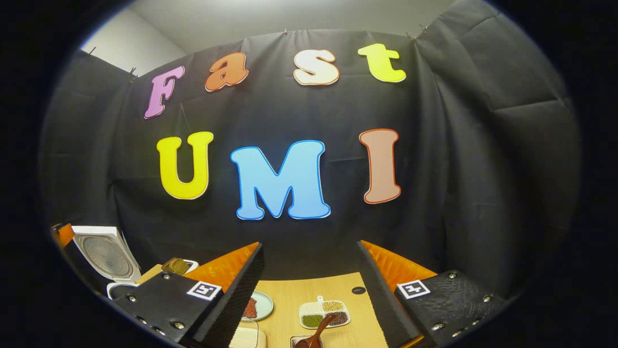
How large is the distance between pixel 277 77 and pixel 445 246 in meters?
1.047

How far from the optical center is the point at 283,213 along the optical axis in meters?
0.618

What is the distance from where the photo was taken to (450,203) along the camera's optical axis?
0.531m

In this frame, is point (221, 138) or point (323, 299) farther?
point (221, 138)

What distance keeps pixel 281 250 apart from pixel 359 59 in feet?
3.115

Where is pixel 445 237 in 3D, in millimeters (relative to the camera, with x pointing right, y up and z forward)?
(556, -303, 545)

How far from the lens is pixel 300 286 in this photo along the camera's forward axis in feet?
1.952

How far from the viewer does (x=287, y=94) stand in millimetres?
618

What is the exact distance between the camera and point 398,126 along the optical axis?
61.5 centimetres

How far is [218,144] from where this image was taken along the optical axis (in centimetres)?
61.9

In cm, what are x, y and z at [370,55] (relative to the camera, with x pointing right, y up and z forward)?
(28.0, 60.7, 62.4)

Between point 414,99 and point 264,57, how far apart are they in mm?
683

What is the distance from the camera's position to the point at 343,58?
626mm

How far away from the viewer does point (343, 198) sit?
613mm

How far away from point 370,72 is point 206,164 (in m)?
0.791

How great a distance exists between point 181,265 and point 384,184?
0.816 m

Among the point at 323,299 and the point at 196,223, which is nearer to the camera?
the point at 323,299

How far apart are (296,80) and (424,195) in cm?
71.2

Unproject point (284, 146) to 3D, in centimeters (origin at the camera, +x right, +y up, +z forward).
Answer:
(-8.3, 10.9, 61.4)

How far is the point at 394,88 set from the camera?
0.618 metres
